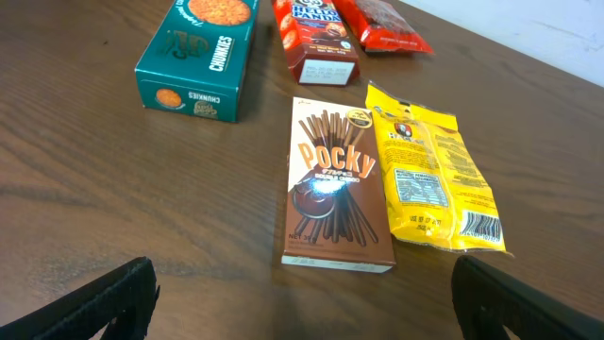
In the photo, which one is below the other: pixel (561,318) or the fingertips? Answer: pixel (561,318)
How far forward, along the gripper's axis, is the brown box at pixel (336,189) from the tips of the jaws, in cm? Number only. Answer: 13.0
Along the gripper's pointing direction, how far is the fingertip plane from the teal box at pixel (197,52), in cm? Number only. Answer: 19.9
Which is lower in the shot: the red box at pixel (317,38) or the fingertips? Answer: the fingertips
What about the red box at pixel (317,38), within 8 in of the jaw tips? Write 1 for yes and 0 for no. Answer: 0
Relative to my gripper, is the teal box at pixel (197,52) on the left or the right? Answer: left
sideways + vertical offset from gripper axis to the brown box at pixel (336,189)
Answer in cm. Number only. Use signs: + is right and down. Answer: (2.7, 3.7)
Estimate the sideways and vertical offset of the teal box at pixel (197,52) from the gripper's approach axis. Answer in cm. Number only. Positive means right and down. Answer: (-8.6, -5.4)
